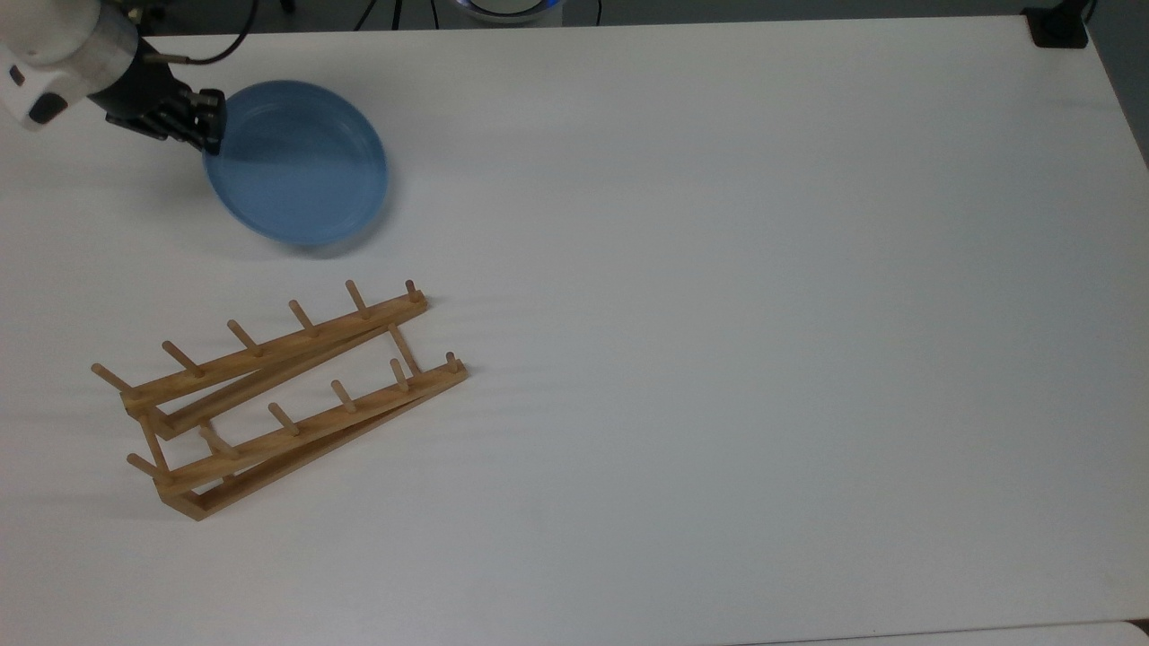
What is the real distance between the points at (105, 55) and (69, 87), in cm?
4.2
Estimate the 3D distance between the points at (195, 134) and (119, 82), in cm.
12.1
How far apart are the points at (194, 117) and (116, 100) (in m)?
0.100
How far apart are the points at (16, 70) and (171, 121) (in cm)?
14.1
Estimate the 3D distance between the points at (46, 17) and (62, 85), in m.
0.068
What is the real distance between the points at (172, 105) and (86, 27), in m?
0.130
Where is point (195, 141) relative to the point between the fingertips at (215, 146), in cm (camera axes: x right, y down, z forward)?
-0.9, 0.1, -3.0
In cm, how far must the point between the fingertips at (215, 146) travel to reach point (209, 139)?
3.4
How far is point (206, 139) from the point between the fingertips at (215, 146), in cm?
4.5
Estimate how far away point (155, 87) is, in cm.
74.4
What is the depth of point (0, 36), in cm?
62.7
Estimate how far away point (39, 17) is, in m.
0.620
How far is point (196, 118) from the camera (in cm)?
82.7
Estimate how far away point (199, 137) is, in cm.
84.3
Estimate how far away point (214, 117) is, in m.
0.798
